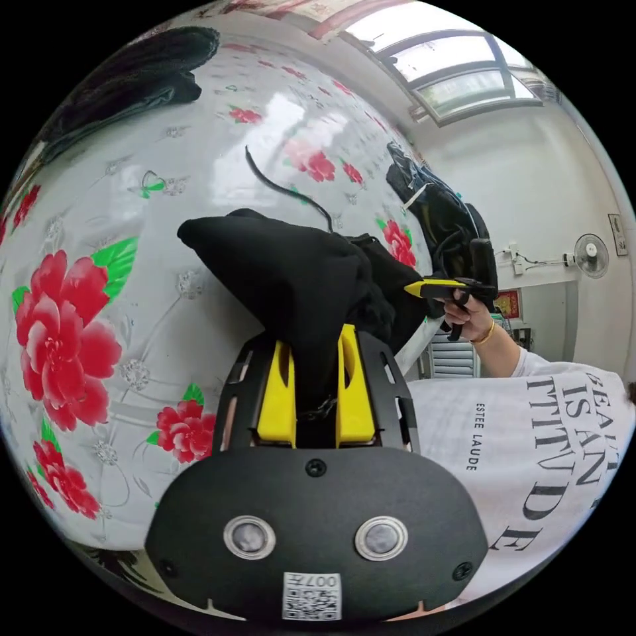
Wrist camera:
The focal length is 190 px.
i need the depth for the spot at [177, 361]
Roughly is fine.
~17cm
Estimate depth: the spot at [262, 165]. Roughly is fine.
~26cm
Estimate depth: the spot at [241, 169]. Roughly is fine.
~23cm
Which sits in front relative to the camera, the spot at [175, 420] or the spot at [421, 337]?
The spot at [175, 420]
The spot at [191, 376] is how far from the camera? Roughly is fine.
~18cm
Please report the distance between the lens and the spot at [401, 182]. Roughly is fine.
~66cm
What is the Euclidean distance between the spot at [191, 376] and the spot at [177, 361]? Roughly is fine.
~2cm
